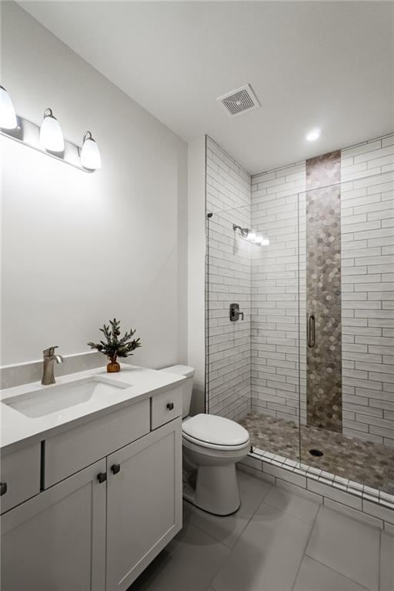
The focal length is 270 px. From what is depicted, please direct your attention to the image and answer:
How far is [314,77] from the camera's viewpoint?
1676mm

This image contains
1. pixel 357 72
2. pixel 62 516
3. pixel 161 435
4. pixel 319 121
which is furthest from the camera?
pixel 319 121

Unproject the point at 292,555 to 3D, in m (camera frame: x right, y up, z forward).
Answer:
(0.48, -1.32, 1.34)

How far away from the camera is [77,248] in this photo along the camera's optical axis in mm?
1488

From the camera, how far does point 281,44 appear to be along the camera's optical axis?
1464 millimetres

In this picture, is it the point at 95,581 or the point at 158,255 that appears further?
the point at 158,255

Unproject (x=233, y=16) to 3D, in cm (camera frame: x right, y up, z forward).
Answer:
(18, 139, 132)

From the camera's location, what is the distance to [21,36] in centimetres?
129

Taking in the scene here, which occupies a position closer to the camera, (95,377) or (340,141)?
(95,377)

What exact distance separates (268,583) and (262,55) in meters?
2.71

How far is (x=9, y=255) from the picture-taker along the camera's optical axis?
47.7 inches

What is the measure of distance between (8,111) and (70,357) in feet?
3.81

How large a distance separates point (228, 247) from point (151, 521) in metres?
2.00

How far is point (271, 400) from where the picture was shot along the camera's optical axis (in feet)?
8.24

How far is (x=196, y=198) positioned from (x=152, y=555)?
7.56 feet

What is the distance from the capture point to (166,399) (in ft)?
4.18

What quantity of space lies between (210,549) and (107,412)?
1044 millimetres

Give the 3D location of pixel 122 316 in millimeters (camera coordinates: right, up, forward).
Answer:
(-487, -139, 1737)

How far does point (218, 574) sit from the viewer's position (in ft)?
4.08

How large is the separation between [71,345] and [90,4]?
5.55ft

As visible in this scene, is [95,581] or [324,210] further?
[324,210]

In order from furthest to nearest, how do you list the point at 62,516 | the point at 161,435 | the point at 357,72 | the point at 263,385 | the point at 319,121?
the point at 263,385, the point at 319,121, the point at 357,72, the point at 161,435, the point at 62,516

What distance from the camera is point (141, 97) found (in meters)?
1.84
